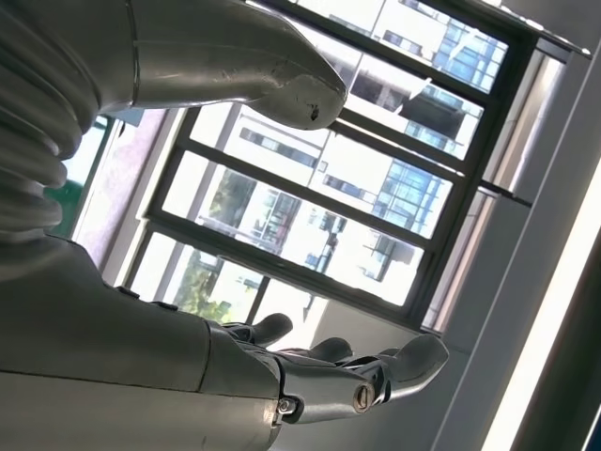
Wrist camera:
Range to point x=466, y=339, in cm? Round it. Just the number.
194
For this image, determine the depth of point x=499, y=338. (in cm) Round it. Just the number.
185
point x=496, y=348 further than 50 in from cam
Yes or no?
Yes
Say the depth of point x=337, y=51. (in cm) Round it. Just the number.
209
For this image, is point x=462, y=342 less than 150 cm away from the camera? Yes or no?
No
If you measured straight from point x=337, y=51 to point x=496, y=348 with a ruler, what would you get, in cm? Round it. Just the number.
169
